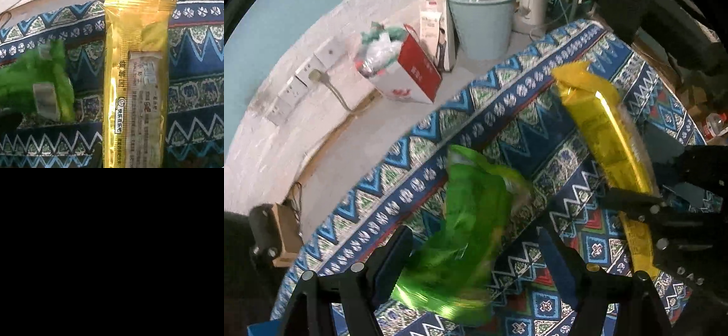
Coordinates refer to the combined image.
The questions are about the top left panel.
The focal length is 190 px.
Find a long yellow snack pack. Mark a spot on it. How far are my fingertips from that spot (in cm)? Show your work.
Where the fingertips would meet: at (134, 160), depth ≈ 12.9 cm
Long yellow snack pack: at (136, 121), depth ≈ 9.1 cm
Forward = object depth - fingertip depth = 9.1 - 12.9 = -3.8 cm
Right of the fingertips ≈ 0.1 cm
Down from the fingertips ≈ -3.0 cm
Distance = √(forward² + right² + down²) = √((-3.8)² + 0.1² + (-3.0)²) = 4.8 cm
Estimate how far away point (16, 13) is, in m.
0.727
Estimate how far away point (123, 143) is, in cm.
9.2
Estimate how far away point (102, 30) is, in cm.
17.3
